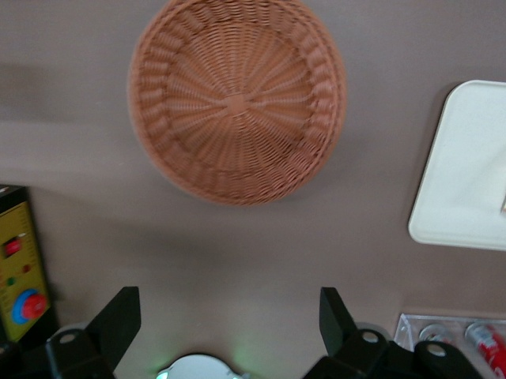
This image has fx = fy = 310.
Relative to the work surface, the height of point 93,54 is 0 cm.
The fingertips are 35 cm off the work surface.
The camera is 48 cm above the work surface.
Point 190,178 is 4 cm above the work surface.
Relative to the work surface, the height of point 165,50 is 3 cm.
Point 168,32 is 4 cm above the work surface.
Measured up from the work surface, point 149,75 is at 3 cm.
